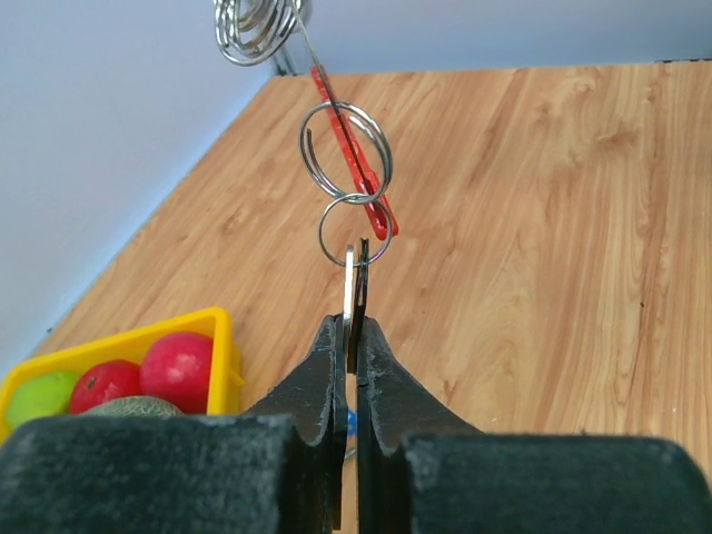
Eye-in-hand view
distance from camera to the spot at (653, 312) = 40.2cm
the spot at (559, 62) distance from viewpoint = 72.2cm
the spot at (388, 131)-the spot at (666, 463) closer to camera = The spot at (666, 463)
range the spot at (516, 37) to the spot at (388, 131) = 25.2cm
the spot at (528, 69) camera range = 68.3cm
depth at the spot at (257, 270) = 57.1cm
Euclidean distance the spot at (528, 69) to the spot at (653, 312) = 42.5cm
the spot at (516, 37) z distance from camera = 71.9cm
